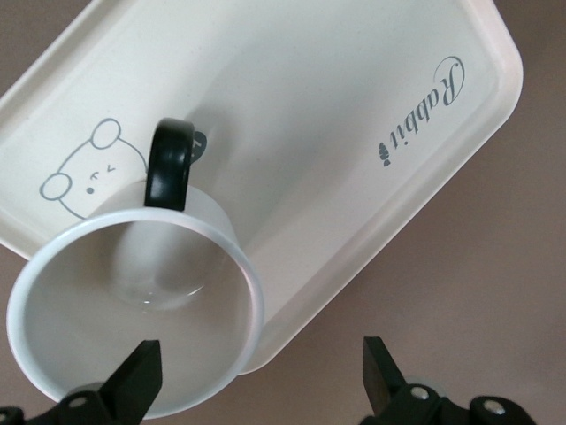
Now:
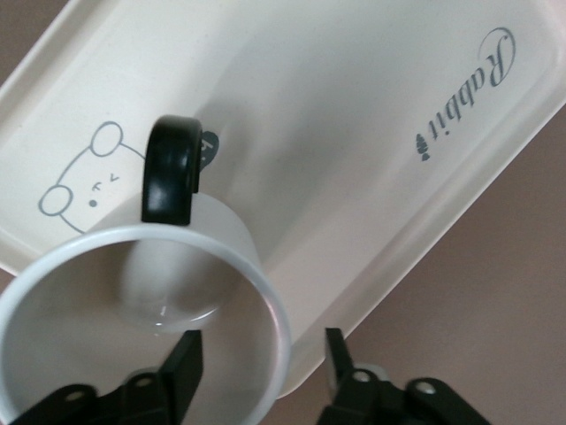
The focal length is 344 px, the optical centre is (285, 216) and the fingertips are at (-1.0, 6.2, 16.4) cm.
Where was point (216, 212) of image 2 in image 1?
[203, 202]
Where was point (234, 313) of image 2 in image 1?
[216, 292]
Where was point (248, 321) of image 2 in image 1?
[227, 301]
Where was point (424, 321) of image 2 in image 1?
[382, 307]
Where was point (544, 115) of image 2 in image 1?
[486, 132]
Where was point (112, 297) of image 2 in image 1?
[106, 276]
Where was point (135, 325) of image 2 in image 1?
[126, 303]
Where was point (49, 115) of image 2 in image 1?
[54, 110]
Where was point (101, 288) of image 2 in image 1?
[96, 268]
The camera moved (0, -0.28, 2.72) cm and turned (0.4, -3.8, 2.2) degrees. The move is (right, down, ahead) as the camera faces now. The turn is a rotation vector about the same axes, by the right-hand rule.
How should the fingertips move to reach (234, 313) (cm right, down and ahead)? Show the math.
Match in image 1: (216, 292)
Lens distortion: small
Without the rotation = (216, 292) rotated by (-0.4, 3.8, -2.2) degrees = (242, 296)
Parallax in y = 296 - 313 = -17 px
Pixels from centre = 296 - 216 = 80 px
Depth = (focal length * move down - pixels from centre * move ahead) / parallax = (344 * (-0.28) - 80 * 2.72) / (-17) = (-96.32 - 217.6) / (-17) = -313.92 / (-17) = 18.5 cm
Right of the camera = (x - centre x) * depth / focal length = (234 - 285) * 18.5 / 344 = -2.7 cm
Down from the camera = (y - centre y) * depth / focal length = (313 - 216) * 18.5 / 344 = 5.2 cm
From the fingertips = (right, down, depth) - fingertips = (-2.7, 5.2, 18.5) - (-1.0, 6.2, 16.4) = (-1.7, -1.0, 2.1) cm
Between the fingers? no
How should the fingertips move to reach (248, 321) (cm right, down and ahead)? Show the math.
Match in image 1: (227, 301)
Lens distortion: small, but there's too little parallax to triangulate reliably
Depth: about 17.0 cm
Right of the camera = (x - centre x) * depth / focal length = (248 - 285) * 17.0 / 344 = -1.8 cm
Down from the camera = (y - centre y) * depth / focal length = (321 - 216) * 17.0 / 344 = 5.2 cm
From the fingertips = (right, down, depth) - fingertips = (-1.8, 5.2, 17.0) - (-1.0, 6.2, 16.4) = (-0.8, -1.0, 0.6) cm
Between the fingers? maybe
